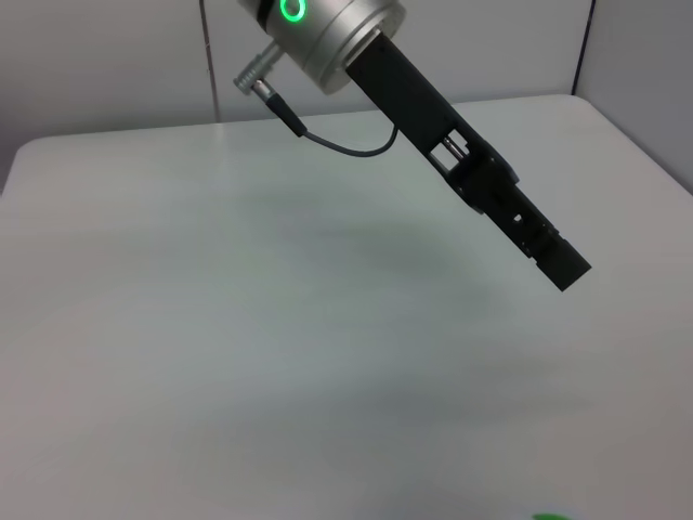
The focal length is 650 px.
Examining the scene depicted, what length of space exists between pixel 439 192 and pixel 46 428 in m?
0.386

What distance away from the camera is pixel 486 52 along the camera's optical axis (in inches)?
30.09

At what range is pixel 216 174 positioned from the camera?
0.643 metres

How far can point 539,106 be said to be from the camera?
0.766 metres

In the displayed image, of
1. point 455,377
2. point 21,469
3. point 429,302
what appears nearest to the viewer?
point 21,469

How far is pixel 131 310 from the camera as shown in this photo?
495 mm

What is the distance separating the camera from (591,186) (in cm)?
63.1

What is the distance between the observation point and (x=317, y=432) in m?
0.412

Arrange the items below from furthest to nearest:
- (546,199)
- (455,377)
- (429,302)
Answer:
(546,199) > (429,302) > (455,377)

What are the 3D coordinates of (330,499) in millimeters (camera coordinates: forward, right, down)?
(377, -13, 136)

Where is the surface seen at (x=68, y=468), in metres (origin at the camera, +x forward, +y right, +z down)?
(0.391, -0.168, 0.122)

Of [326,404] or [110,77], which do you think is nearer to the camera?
[326,404]

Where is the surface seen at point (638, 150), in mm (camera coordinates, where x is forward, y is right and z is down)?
(691, 297, -116)

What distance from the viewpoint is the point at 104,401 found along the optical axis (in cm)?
42.9

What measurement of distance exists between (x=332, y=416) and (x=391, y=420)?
0.123 ft

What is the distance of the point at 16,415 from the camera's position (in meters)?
0.420

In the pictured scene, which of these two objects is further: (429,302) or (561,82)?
(561,82)

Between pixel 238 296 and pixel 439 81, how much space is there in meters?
0.411

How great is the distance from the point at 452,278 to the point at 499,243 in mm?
66

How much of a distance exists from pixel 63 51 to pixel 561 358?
57.9 cm

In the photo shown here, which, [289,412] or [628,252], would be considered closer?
[289,412]

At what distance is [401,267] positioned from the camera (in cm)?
54.0

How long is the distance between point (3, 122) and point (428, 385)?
1.868 ft
